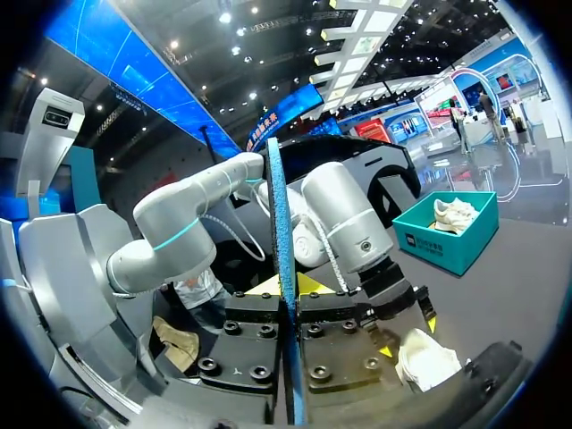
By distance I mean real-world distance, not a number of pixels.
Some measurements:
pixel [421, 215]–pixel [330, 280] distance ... 0.51 metres
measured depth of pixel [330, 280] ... 0.79 metres
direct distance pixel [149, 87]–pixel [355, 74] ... 7.11 metres
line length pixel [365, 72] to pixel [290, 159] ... 6.20 metres
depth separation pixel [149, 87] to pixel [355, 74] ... 2.16 metres
